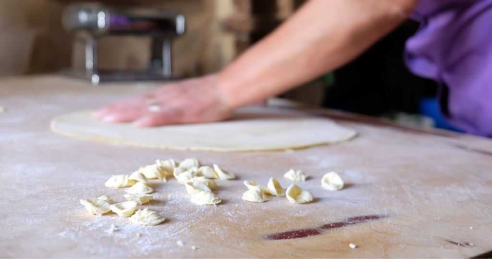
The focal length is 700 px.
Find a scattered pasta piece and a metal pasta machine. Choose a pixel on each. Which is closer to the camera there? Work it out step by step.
Scattered pasta piece: at (147, 217), depth ≈ 53.6 cm
Metal pasta machine: at (124, 24), depth ≈ 130.2 cm
Compare the depths: 53.6 < 130.2
Closer to the camera: scattered pasta piece
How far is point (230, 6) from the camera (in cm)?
143.3
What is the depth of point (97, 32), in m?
1.29
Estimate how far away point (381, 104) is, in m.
1.64
